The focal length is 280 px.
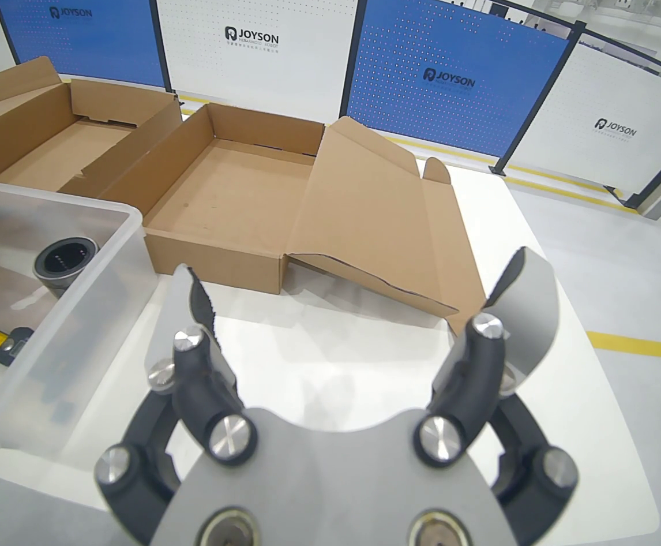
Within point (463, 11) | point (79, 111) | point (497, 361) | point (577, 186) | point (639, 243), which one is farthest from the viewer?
point (577, 186)

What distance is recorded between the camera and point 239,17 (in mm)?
1782

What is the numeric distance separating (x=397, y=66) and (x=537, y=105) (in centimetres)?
112.8

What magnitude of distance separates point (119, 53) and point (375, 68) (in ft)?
6.863

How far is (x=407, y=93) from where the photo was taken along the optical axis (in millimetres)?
2024

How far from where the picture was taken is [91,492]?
0.198m

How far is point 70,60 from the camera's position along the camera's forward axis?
2104 mm

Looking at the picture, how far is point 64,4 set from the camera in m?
1.763

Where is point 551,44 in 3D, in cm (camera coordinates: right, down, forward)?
(150.5, -154.7, 159.7)

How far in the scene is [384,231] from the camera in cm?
36.5

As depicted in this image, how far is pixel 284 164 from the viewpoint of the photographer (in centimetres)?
48.4

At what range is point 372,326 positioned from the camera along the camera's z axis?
0.313m

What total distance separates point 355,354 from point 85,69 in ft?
11.183

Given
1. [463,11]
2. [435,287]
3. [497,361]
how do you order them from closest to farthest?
[497,361]
[435,287]
[463,11]

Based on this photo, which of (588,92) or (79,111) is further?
(588,92)

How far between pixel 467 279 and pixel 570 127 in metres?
2.635

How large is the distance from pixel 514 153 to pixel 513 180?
0.784 ft

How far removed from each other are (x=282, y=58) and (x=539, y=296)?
252.6 centimetres

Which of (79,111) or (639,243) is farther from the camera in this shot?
(639,243)

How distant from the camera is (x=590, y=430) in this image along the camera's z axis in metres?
0.270

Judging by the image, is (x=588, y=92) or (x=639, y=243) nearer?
(x=588, y=92)

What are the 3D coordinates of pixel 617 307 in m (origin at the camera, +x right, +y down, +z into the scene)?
(1.654, 0.207, 1.460)

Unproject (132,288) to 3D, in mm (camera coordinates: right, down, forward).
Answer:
(-188, 15, 264)
